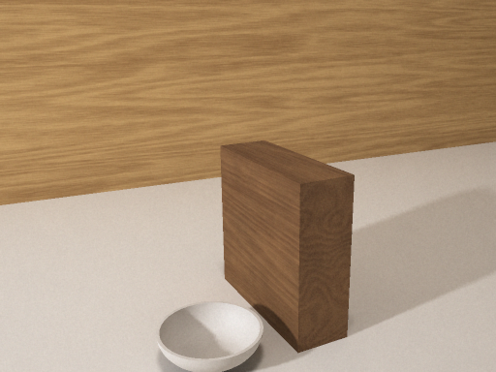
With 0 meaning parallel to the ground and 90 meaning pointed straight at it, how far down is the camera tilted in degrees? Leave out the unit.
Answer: 17
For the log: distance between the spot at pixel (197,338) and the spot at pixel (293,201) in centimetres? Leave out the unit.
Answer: 16.4
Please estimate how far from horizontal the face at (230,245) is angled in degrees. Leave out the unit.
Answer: 90
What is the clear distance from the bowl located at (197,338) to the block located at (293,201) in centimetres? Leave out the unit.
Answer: 2.4
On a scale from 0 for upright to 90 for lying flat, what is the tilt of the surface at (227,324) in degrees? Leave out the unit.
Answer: 44
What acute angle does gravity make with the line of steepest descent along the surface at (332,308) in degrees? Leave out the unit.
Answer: 0
